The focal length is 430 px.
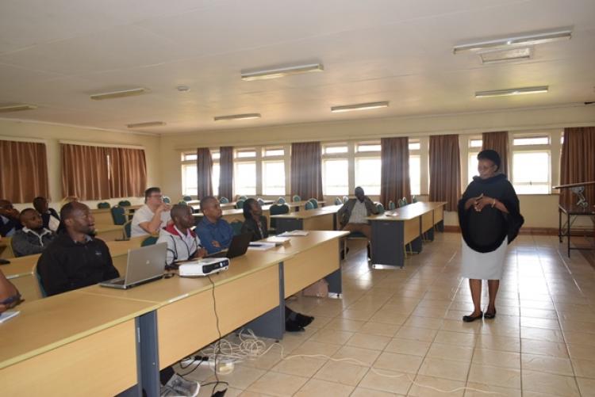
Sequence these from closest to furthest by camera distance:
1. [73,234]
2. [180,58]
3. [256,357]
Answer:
[73,234] < [256,357] < [180,58]

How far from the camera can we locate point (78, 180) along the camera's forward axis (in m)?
10.7

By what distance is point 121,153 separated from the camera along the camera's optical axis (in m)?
11.9

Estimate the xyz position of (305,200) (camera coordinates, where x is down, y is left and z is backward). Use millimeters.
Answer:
(64, -222, -11367)

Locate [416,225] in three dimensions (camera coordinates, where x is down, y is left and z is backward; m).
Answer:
(0.45, -1.98, -7.07)

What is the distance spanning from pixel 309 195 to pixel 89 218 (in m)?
8.95

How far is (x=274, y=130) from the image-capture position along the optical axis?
11.9 m

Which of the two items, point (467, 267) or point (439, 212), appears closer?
point (467, 267)

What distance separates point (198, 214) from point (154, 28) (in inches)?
182

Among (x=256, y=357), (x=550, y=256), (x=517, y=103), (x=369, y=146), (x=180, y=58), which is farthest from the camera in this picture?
(x=369, y=146)

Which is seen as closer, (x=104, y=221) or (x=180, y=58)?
(x=180, y=58)

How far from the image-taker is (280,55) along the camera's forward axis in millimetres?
5000

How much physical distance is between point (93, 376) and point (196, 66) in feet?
14.1

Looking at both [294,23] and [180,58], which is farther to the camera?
[180,58]

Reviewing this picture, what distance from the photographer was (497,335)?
3.57 meters

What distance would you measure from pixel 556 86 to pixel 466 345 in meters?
5.67

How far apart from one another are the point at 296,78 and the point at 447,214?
5.88m

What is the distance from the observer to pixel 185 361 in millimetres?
3170

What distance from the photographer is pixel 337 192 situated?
1168 centimetres

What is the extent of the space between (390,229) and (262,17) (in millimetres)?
3544

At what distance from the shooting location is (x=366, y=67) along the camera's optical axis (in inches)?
223

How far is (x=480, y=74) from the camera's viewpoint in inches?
241

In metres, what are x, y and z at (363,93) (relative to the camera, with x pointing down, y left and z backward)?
(-1.81, -1.15, -7.38)
